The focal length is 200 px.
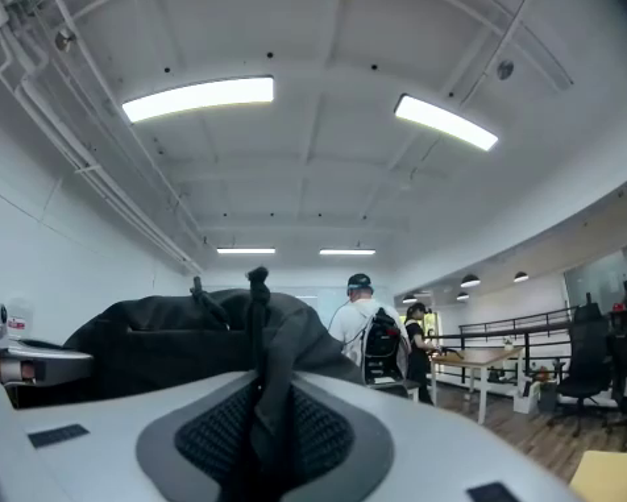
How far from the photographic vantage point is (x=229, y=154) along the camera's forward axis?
2.791m

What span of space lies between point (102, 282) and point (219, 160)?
262.7 cm

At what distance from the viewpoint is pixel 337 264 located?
548.4 centimetres

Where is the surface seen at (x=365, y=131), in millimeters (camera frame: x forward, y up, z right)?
(2650, 1681, 770)

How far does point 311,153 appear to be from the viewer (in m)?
2.998

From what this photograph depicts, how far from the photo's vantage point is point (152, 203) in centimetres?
287.7

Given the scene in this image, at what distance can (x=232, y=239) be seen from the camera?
4876mm

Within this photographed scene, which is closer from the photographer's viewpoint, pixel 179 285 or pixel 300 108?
pixel 300 108

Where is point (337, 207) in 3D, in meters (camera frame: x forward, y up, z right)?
(4.391, 0.949, 0.541)

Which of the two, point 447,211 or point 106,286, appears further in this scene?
point 447,211

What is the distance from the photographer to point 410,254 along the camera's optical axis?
4876 millimetres

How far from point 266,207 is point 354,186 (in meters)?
1.837

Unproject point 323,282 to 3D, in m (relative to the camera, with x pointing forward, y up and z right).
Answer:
(5.213, -0.826, 0.271)

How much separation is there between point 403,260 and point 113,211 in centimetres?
627.0

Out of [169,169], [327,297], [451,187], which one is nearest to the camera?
[169,169]

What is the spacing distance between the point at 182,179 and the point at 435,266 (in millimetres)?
5154

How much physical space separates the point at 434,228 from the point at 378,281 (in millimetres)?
2103

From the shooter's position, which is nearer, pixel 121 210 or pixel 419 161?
pixel 121 210

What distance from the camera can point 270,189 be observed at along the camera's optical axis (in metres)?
3.626

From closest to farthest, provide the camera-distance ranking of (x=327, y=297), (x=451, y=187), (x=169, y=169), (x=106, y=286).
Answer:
(x=106, y=286)
(x=169, y=169)
(x=451, y=187)
(x=327, y=297)

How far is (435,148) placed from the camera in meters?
2.866

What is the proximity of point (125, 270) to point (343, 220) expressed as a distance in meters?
4.562

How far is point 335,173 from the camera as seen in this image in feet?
11.153
